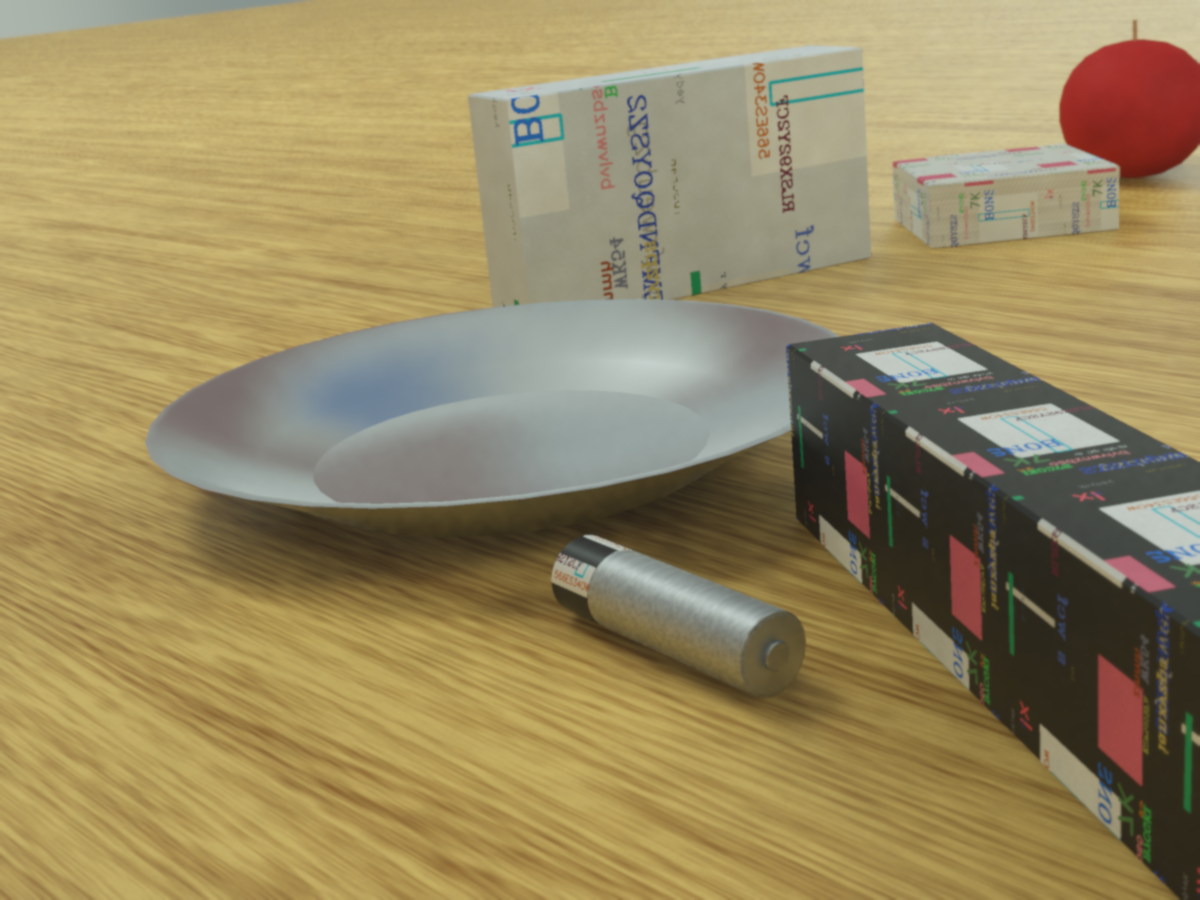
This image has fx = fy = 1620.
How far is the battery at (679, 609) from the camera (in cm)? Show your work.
Real span ≈ 1.8 cm
Edge pixels: (661, 652), (694, 575)
Span in the image = √((694 − 661)² + (652 − 575)²) = 84 px
Depth = focal length × real span / span in the image = 1620 × 1.8 / 84 = 34.7 cm
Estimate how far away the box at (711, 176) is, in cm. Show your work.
Real span ≈ 17.1 cm
Edge pixels: (481, 209), (866, 154)
Span in the image = √((866 − 481)² + (209 − 154)²) = 389 px
Depth = focal length × real span / span in the image = 1620 × 17.1 / 389 = 71.2 cm
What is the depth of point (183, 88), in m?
2.076
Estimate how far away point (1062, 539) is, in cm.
27.0
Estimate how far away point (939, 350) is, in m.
0.385
